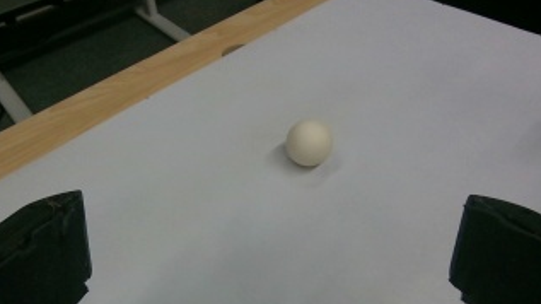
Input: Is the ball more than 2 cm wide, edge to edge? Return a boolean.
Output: True
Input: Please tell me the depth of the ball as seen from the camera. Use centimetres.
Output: 30.7 cm
